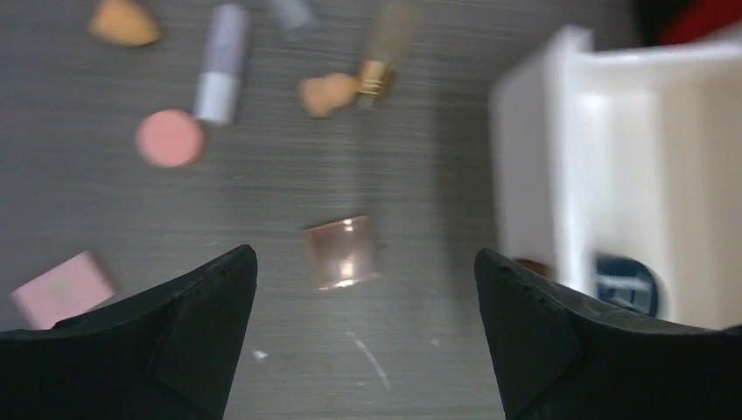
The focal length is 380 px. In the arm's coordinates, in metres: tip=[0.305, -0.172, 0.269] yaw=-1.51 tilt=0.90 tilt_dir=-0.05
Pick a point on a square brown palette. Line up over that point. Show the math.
Square brown palette: pixel (342, 252)
Where the gripper would land: (334, 233)
Offset right in the picture ≈ 0.009 m
Offset up in the picture ≈ -0.021 m
Picture right, in the arm's axes = (cos(yaw), sin(yaw)) = (cos(-1.51), sin(-1.51)) = (0.061, -0.998)
Picture up, in the arm's axes = (-sin(yaw), cos(yaw)) = (0.998, 0.061)
Move = offset right × picture right + offset up × picture up = 0.009 × (0.061, -0.998) + (-0.021) × (0.998, 0.061) = (-0.020, -0.010) m
New position = tip + move = (0.305, -0.172) + (-0.020, -0.010) = (0.285, -0.182) m
Distance to move = √((-0.020)² + (-0.010)²) = 0.022 m
Lined up before the move (within 0.02 m)? 0.022 ≥ 0.02, so no
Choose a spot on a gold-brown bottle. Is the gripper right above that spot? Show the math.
Gold-brown bottle: pixel (380, 52)
Where the gripper would land: (334, 233)
Offset right in the picture ≈ 0.046 m
Offset up in the picture ≈ 0.190 m
Picture right, in the arm's axes = (cos(yaw), sin(yaw)) = (cos(-1.51), sin(-1.51)) = (0.061, -0.998)
Picture up, in the arm's axes = (-sin(yaw), cos(yaw)) = (0.998, 0.061)
Move = offset right × picture right + offset up × picture up = 0.046 × (0.061, -0.998) + 0.190 × (0.998, 0.061) = (0.192, -0.034) m
New position = tip + move = (0.305, -0.172) + (0.192, -0.034) = (0.497, -0.206) m
Distance to move = √(0.192² + (-0.034)²) = 0.195 m
Lined up (within 0.02 m)? 0.195 ≥ 0.02, so no
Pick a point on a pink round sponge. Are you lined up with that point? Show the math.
Pink round sponge: pixel (169, 137)
Where the gripper would land: (334, 233)
Offset right in the picture ≈ -0.162 m
Offset up in the picture ≈ 0.094 m
Picture right, in the arm's axes = (cos(yaw), sin(yaw)) = (cos(-1.51), sin(-1.51)) = (0.061, -0.998)
Picture up, in the arm's axes = (-sin(yaw), cos(yaw)) = (0.998, 0.061)
Move = offset right × picture right + offset up × picture up = -0.162 × (0.061, -0.998) + 0.094 × (0.998, 0.061) = (0.084, 0.167) m
New position = tip + move = (0.305, -0.172) + (0.084, 0.167) = (0.389, -0.005) m
Distance to move = √(0.084² + 0.167²) = 0.187 m
Lined up (within 0.02 m)? 0.187 ≥ 0.02, so no
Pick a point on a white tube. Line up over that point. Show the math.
White tube: pixel (219, 73)
Where the gripper would land: (334, 233)
Offset right in the picture ≈ -0.112 m
Offset up in the picture ≈ 0.153 m
Picture right, in the arm's axes = (cos(yaw), sin(yaw)) = (cos(-1.51), sin(-1.51)) = (0.061, -0.998)
Picture up, in the arm's axes = (-sin(yaw), cos(yaw)) = (0.998, 0.061)
Move = offset right × picture right + offset up × picture up = -0.112 × (0.061, -0.998) + 0.153 × (0.998, 0.061) = (0.146, 0.121) m
New position = tip + move = (0.305, -0.172) + (0.146, 0.121) = (0.451, -0.051) m
Distance to move = √(0.146² + 0.121²) = 0.190 m
Lined up before the move (within 0.02 m)? 0.190 ≥ 0.02, so no
